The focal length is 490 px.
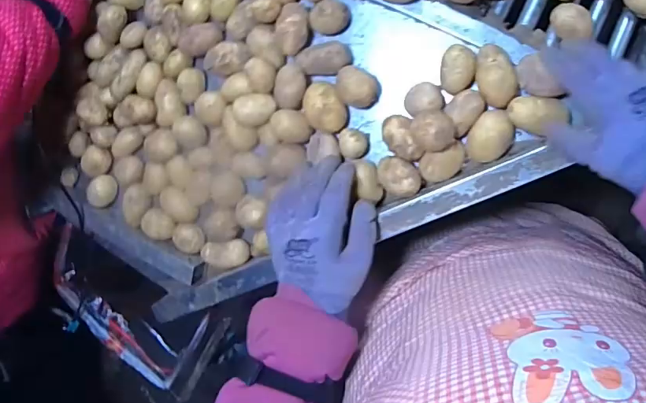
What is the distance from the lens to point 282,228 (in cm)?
44.5

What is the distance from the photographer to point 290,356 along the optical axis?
0.379m

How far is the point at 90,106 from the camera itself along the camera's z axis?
52.7 centimetres

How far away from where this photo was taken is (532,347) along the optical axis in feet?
0.807

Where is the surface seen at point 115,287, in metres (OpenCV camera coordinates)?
(-0.351, 0.138, 0.751)

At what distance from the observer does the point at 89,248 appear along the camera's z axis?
73.9 cm

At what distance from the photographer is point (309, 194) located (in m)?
0.434

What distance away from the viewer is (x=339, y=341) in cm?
39.2

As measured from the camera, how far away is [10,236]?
54.1 cm

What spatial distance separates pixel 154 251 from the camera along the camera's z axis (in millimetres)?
537
